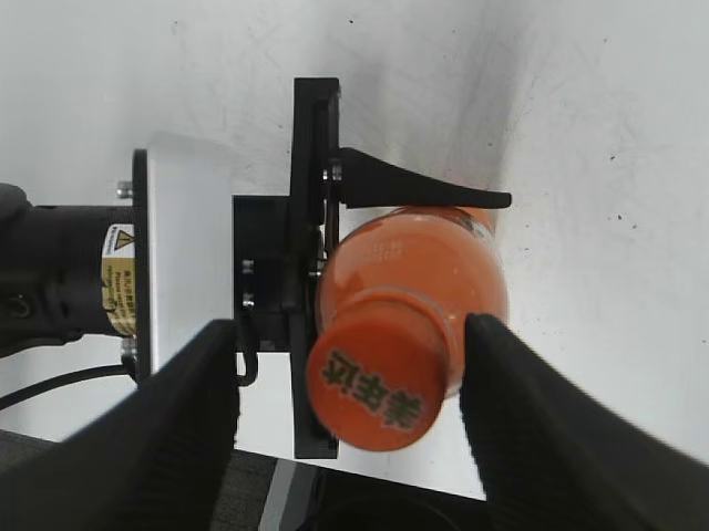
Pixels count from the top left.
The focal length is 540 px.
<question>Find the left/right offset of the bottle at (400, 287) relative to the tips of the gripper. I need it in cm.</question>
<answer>right 1.2cm</answer>
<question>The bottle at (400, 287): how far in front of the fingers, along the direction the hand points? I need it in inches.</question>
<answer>0.7in</answer>
